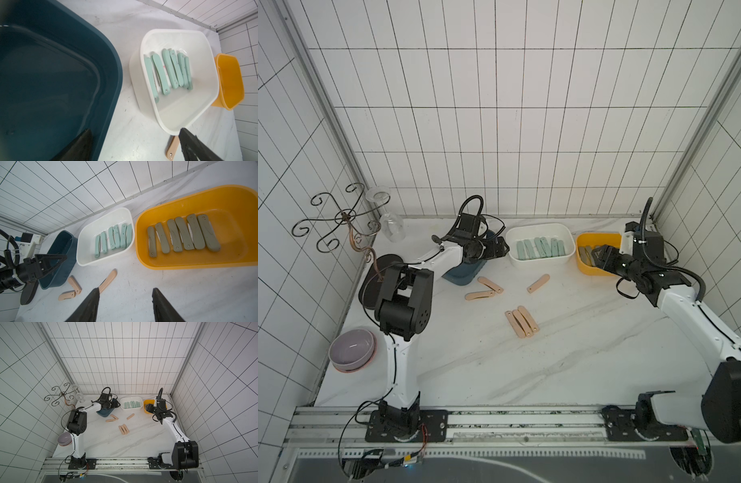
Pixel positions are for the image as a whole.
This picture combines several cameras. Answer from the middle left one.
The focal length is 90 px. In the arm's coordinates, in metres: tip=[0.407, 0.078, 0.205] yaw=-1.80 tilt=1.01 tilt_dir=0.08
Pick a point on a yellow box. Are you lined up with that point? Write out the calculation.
Yellow box: pixel (195, 202)
Spot straight below the gripper: (156, 291)
Gap right in the image ≈ 0.138 m
Gap up in the image ≈ 0.196 m
Image right, in the arm's axes = (cos(yaw), sin(yaw)) = (cos(-1.80), sin(-1.80)) = (-0.227, -0.974)
Image up, in the arm's axes = (-sin(yaw), cos(yaw)) = (0.974, -0.227)
Move = gap right × image right + gap up × image up = 0.138 × (-0.227, -0.974) + 0.196 × (0.974, -0.227) = (0.160, -0.179) m
Target = tip + move = (0.407, 0.078) + (0.160, -0.179) = (0.567, -0.101) m
Length of the move = √(0.160² + (-0.179)²) = 0.240 m
Lined up (within 0.02 m)? 0.240 ≥ 0.02, so no
